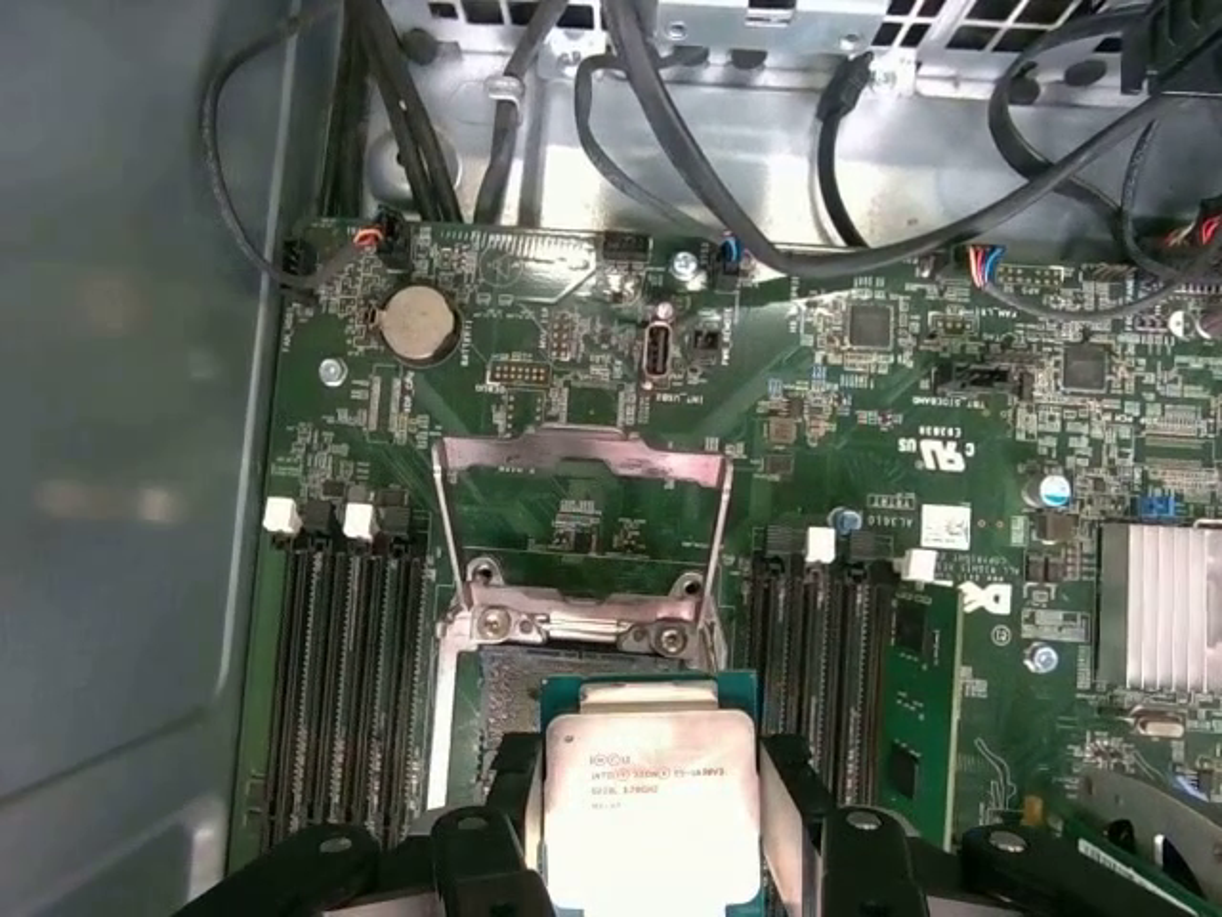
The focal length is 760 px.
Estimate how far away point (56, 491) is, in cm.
13.6
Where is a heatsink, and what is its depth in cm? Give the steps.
Pixel: (1159, 572)
Opposite edges: (1159, 526), (1159, 690)
Size in pixels = 690 - 526 = 164 px
True size ~ 4.1 cm
Distance from the camera = focal length * true size / size in pixels = 760 * 4.1 / 164 = 19.0 cm
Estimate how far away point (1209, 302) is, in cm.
20.3
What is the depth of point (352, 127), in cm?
22.9
